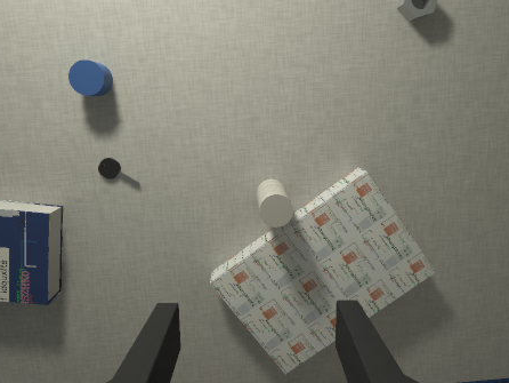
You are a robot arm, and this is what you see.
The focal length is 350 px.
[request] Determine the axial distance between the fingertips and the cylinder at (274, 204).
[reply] 246mm from the fingertips.
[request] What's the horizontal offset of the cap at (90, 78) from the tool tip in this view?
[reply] For the cap at (90, 78): 190mm to the left.
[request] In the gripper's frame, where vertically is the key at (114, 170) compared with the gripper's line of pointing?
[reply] Go 3mm up.
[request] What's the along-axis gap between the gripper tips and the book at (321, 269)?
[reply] 296mm or so.
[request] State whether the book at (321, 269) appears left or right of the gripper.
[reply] The answer is right.
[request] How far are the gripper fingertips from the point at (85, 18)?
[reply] I'd put it at 422mm.
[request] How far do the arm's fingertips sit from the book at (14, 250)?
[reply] 420mm in a straight line.
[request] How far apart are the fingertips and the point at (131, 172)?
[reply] That's about 358mm.
